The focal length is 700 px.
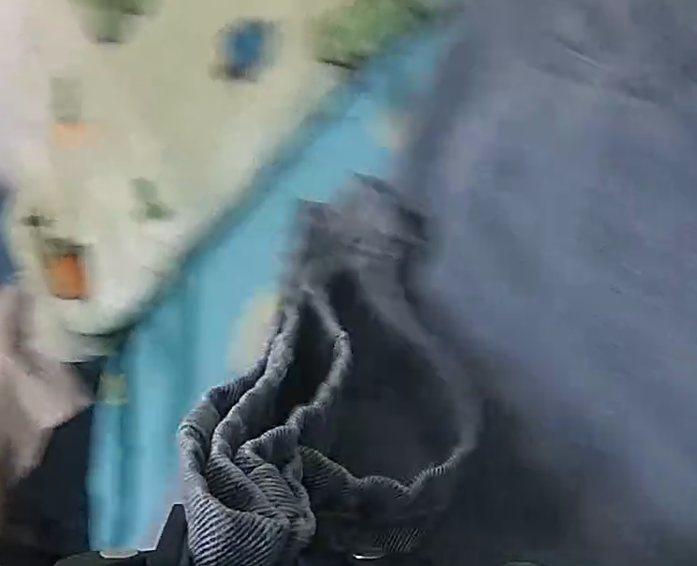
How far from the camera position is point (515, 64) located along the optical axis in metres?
0.239

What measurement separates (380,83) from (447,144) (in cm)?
16.7

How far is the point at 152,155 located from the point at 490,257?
1.275 feet

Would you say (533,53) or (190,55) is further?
(190,55)

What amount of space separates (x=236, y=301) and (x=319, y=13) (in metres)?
0.203

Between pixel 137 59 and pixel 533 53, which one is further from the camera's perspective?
pixel 137 59

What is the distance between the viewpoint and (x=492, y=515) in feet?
0.543

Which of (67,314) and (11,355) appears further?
(11,355)

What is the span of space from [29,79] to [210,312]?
1.343 feet

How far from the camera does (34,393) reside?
0.859m

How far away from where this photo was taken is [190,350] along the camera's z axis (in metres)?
0.522

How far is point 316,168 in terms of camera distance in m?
0.439

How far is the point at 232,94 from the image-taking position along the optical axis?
0.482m

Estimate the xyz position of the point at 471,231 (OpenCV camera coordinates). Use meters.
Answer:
(0.041, -0.017, 0.231)

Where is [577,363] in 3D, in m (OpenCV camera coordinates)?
(0.058, 0.019, 0.169)

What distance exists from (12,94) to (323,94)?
0.858 m

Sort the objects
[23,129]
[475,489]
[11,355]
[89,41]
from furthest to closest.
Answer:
[11,355], [23,129], [89,41], [475,489]

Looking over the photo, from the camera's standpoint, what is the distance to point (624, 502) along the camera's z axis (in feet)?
0.477

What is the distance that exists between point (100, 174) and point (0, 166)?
705 millimetres

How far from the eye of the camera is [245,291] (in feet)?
1.552

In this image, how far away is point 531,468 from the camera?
171mm

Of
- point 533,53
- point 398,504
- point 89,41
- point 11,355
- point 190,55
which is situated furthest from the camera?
point 11,355

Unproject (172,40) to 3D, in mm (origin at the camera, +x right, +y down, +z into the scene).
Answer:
(-131, -192, 511)
